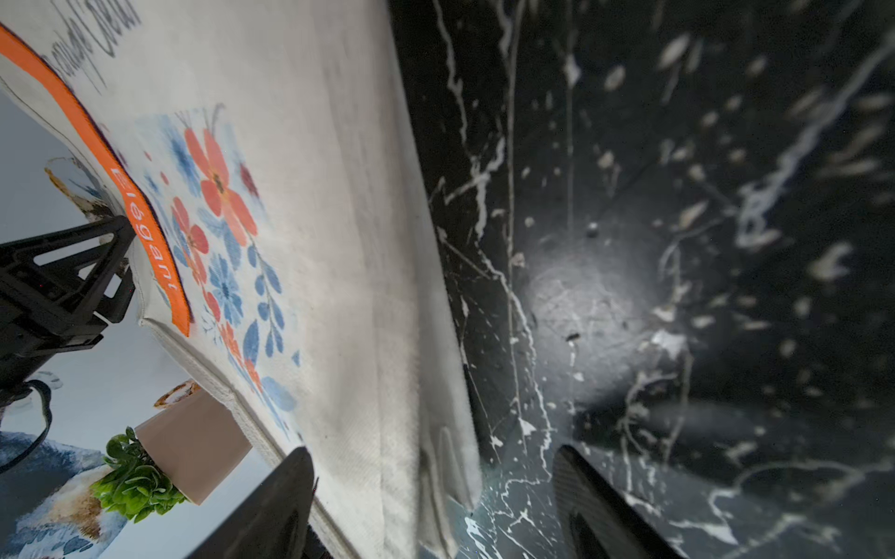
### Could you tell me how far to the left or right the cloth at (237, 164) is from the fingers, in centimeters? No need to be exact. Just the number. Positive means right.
-7

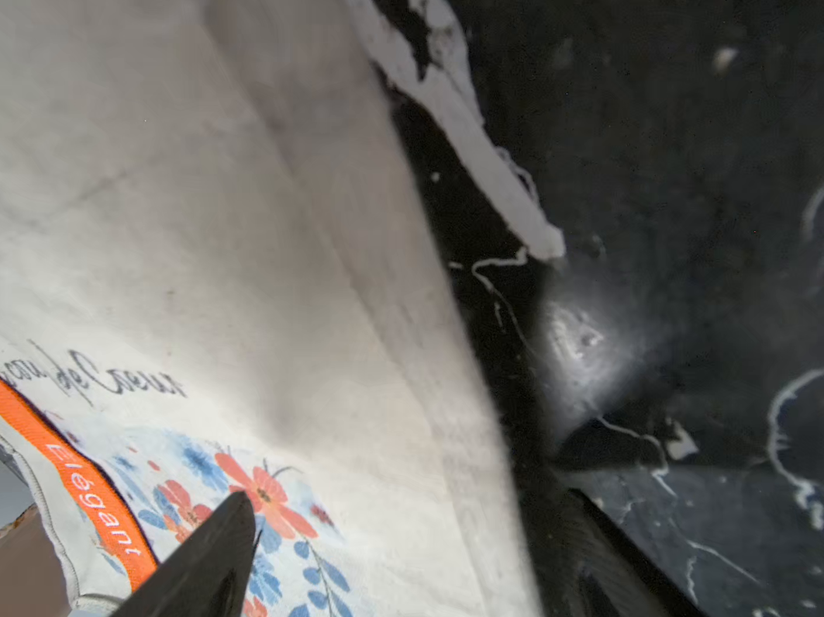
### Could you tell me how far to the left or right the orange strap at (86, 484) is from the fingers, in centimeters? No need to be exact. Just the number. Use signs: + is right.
-18

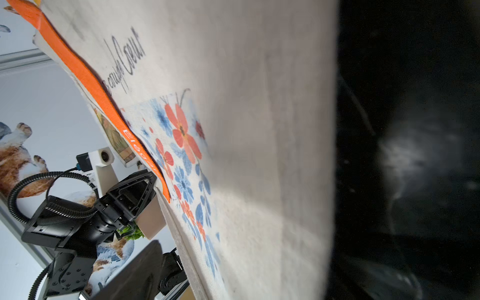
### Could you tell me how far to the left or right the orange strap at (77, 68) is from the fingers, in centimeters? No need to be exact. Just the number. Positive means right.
-18

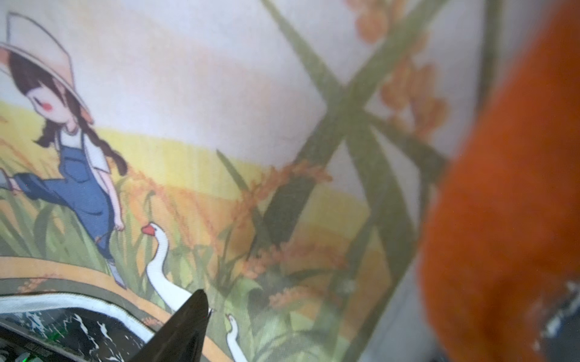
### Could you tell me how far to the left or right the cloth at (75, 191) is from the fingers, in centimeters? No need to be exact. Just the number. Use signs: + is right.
-10

